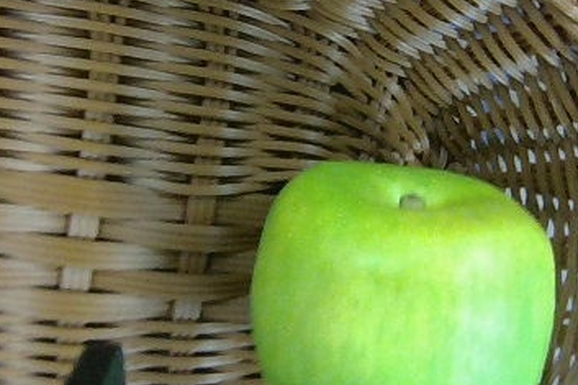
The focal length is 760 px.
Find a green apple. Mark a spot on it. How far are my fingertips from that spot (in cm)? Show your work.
Where the fingertips would meet: pixel (352, 359), depth ~ 16.0 cm
Green apple: pixel (403, 289), depth ~ 18.4 cm
Forward = object depth - fingertip depth = 18.4 - 16.0 = 2.4 cm
Right of the fingertips ~ 1.4 cm
Down from the fingertips ~ -0.8 cm
Straight-line distance = sqrt(forward**2 + right**2 + down**2) = sqrt(2.4**2 + 1.4**2 + (-0.8)**2) = 2.9 cm
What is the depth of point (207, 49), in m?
0.230
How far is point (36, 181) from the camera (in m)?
0.220
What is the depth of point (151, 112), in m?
0.227
